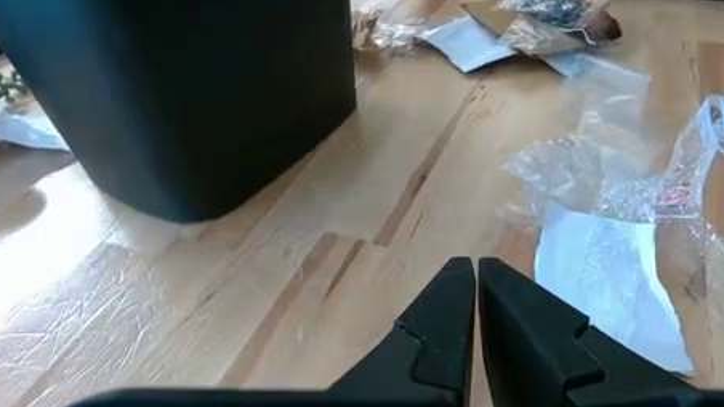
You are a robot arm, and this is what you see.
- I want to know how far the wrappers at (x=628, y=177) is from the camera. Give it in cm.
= 33.4
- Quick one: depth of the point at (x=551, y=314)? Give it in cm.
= 7.4
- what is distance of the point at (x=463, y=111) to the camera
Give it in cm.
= 41.2
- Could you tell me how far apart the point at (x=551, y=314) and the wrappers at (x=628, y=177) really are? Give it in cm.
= 30.4
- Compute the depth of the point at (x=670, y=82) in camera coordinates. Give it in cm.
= 41.2
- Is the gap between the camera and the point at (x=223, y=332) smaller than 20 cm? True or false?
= False.
